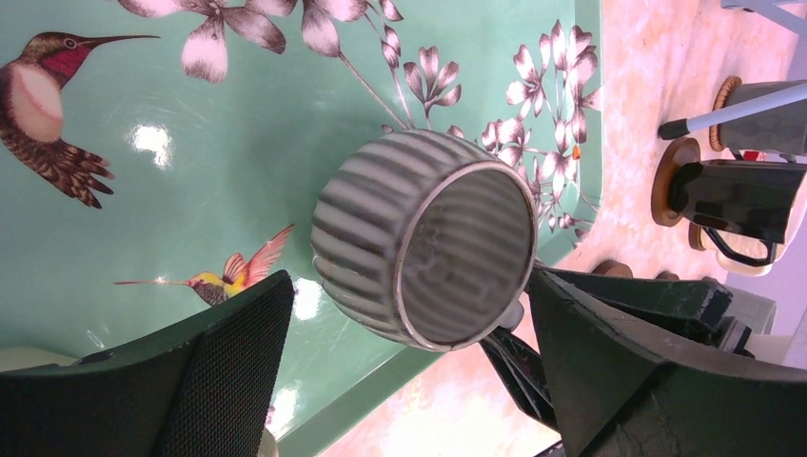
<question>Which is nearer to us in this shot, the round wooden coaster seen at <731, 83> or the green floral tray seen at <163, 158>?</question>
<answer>The green floral tray.</answer>
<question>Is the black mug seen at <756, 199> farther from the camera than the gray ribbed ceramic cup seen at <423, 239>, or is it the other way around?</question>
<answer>The black mug.</answer>
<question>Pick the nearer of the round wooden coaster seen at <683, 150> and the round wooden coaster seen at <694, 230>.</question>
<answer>The round wooden coaster seen at <683, 150>.</answer>
